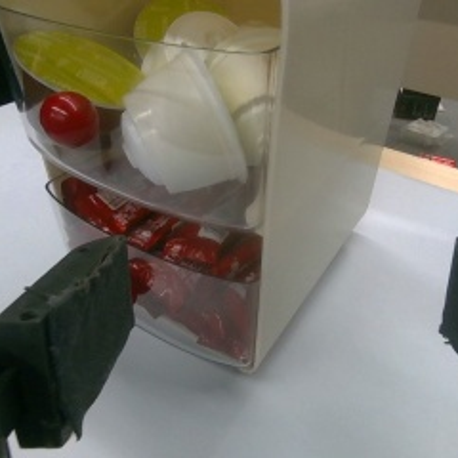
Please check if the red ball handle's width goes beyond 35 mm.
no
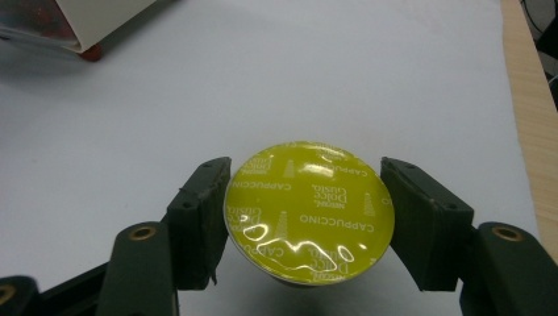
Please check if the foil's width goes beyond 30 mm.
yes
